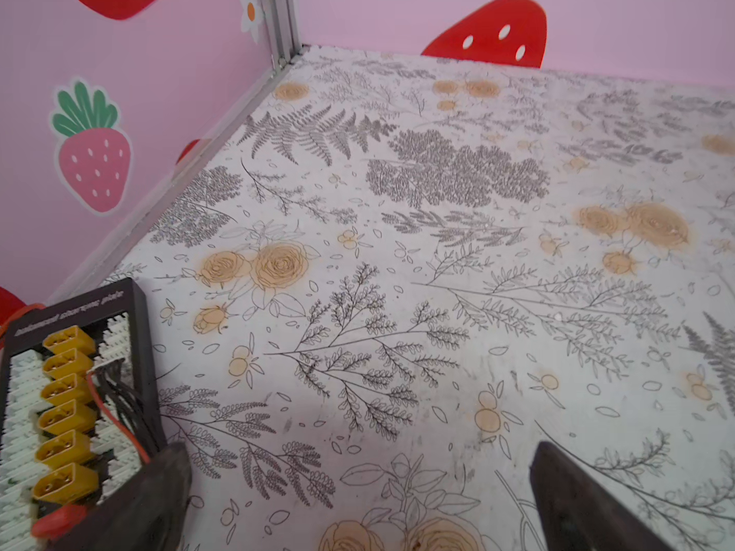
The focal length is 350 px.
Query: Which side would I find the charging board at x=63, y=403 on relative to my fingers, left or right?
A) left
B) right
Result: A) left
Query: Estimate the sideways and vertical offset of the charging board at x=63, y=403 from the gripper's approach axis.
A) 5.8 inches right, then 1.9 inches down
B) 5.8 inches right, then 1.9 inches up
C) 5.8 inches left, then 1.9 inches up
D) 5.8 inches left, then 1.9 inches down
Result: D) 5.8 inches left, then 1.9 inches down
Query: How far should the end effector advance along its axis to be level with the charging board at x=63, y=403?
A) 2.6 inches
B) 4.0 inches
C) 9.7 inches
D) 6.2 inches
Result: A) 2.6 inches
